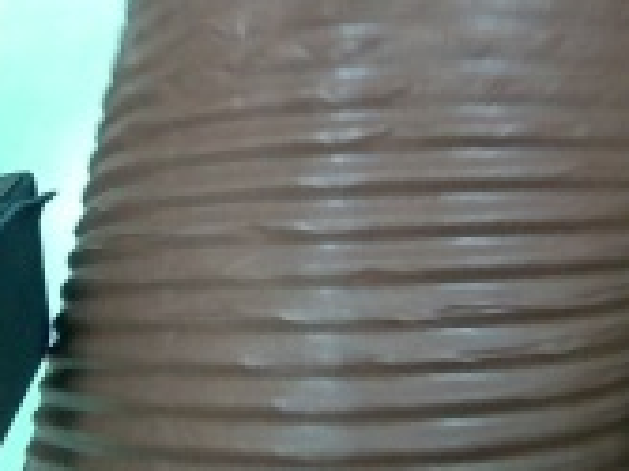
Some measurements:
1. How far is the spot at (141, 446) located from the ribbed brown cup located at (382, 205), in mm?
About 34 mm.
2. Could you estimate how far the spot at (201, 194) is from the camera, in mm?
About 84 mm.
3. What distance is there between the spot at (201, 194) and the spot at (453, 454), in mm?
About 35 mm.
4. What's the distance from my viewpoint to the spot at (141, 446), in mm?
About 82 mm.
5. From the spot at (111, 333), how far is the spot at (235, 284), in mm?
About 17 mm.
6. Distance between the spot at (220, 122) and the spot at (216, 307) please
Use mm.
About 19 mm.
